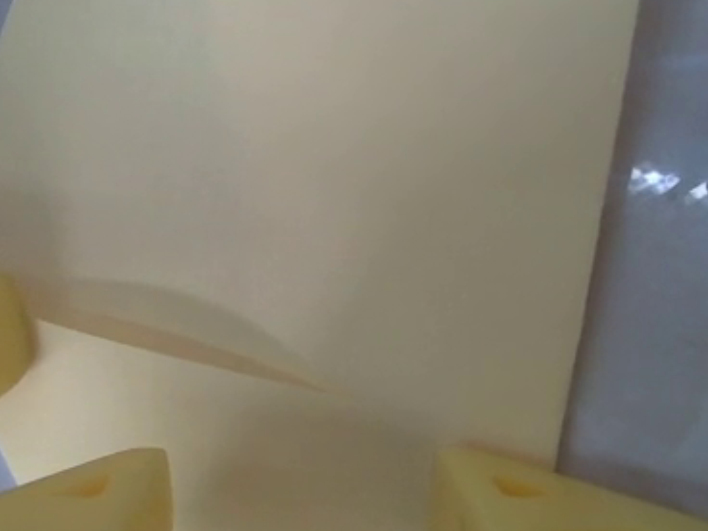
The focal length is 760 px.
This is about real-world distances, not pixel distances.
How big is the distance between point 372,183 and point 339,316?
0.72 inches

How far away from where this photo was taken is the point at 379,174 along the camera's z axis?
0.319ft

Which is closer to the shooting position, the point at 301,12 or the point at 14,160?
the point at 301,12

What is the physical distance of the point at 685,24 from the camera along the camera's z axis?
79mm

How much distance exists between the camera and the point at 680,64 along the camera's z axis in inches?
3.14

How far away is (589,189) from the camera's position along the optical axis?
86 mm

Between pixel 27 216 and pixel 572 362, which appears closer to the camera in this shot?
pixel 572 362

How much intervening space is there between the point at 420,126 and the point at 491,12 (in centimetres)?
1.6

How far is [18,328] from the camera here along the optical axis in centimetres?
12.8

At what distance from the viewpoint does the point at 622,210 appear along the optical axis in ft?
0.277

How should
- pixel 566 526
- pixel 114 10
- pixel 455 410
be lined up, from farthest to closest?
pixel 114 10 > pixel 455 410 > pixel 566 526

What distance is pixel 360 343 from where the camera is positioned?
101 mm

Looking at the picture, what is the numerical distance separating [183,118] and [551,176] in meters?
0.056

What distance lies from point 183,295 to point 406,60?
0.050 meters

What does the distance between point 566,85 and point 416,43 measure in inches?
0.76

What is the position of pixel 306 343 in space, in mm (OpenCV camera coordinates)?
(-7, 11, 105)

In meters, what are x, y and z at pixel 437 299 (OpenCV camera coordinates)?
(0.010, 0.004, 0.095)

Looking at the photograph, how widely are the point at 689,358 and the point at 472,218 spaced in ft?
0.091

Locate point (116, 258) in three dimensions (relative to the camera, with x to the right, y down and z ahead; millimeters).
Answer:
(-39, -1, 123)

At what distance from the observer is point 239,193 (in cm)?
10.9

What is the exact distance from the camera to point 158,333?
11.9 cm

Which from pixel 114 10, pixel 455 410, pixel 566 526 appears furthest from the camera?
pixel 114 10

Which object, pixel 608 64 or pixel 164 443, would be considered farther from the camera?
pixel 164 443
